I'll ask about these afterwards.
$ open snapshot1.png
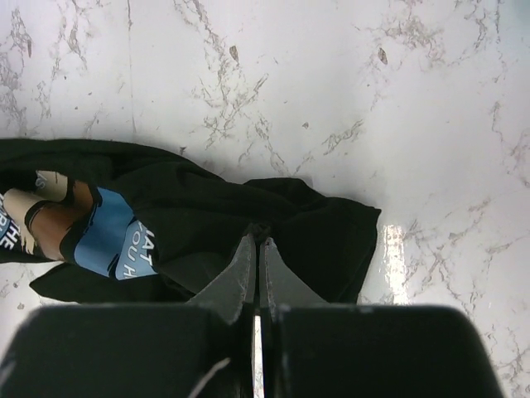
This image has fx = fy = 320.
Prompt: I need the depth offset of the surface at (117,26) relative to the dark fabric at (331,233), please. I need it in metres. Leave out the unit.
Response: 0.093

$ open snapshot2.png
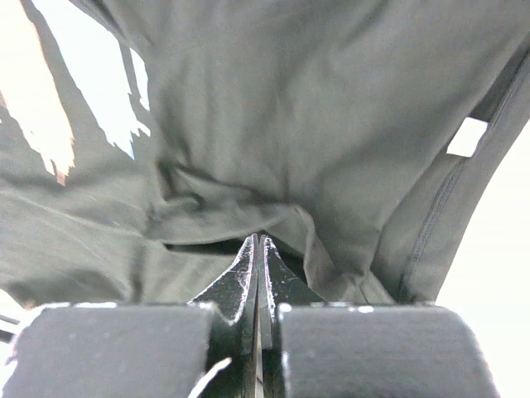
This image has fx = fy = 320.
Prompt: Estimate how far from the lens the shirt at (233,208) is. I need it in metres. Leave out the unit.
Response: 0.210

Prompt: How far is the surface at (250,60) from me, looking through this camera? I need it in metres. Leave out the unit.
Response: 0.180

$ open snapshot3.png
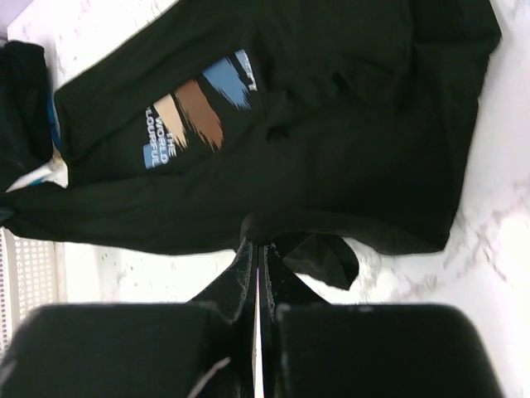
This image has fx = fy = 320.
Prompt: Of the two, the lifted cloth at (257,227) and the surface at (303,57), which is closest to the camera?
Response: lifted cloth at (257,227)

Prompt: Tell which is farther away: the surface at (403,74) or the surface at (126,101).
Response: surface at (126,101)

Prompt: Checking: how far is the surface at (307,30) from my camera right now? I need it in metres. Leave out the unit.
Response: 0.310

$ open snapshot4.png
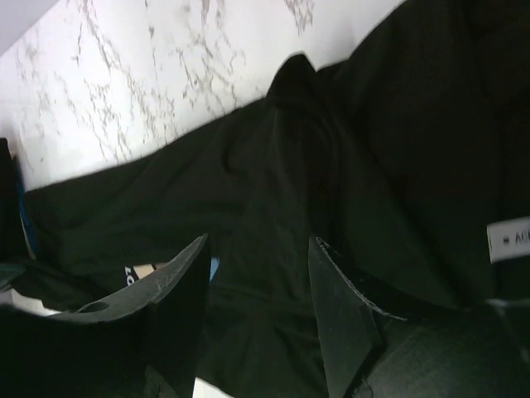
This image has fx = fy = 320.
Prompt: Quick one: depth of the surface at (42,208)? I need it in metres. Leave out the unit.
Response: 0.469

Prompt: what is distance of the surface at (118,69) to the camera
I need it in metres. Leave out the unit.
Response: 0.324

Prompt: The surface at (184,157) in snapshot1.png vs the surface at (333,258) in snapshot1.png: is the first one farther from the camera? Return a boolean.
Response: true

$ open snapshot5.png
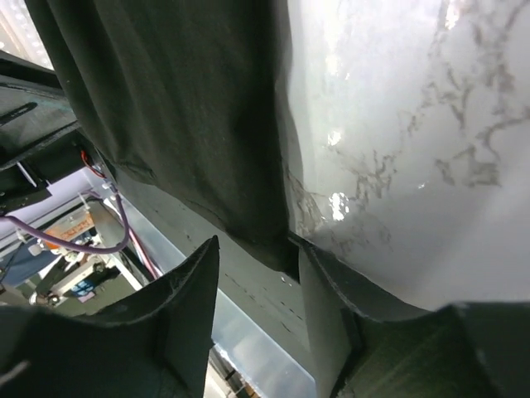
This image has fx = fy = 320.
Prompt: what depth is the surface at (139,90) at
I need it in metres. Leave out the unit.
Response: 0.129

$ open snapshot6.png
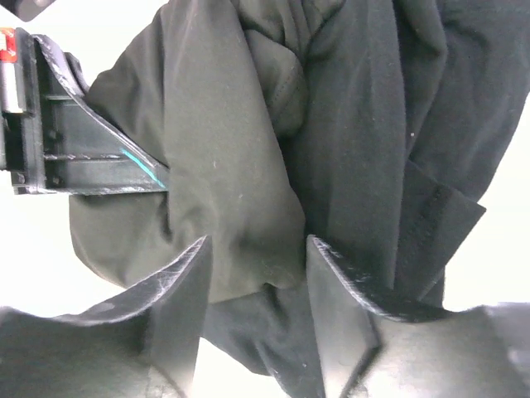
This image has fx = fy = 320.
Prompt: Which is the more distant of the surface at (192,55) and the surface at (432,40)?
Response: surface at (192,55)

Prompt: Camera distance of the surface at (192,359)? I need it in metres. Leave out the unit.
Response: 0.103

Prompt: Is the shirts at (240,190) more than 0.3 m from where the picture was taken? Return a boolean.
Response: false

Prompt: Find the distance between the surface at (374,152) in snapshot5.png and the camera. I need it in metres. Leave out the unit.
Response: 0.083

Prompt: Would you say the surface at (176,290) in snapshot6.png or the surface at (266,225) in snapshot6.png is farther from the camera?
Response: surface at (266,225) in snapshot6.png

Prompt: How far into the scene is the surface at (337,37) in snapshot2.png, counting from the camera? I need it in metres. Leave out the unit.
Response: 0.168

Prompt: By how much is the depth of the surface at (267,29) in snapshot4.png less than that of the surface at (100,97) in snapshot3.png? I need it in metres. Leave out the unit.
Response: 0.282

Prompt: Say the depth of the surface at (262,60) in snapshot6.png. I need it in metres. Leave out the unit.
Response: 0.144

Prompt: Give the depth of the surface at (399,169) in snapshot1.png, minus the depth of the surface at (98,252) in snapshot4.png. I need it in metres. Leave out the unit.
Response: -0.133

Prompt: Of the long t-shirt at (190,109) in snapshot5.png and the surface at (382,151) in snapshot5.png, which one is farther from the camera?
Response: long t-shirt at (190,109) in snapshot5.png

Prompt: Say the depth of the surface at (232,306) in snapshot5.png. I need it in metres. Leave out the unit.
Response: 0.308

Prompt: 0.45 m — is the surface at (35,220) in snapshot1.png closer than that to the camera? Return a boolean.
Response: true

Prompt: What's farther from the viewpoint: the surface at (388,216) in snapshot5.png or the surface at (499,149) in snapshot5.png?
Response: surface at (388,216) in snapshot5.png

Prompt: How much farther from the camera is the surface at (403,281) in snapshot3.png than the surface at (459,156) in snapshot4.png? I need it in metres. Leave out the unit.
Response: 0.121

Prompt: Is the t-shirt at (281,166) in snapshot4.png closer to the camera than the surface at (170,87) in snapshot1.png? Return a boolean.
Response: true

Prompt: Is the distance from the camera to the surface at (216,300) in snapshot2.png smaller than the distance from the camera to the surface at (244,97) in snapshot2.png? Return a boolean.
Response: true

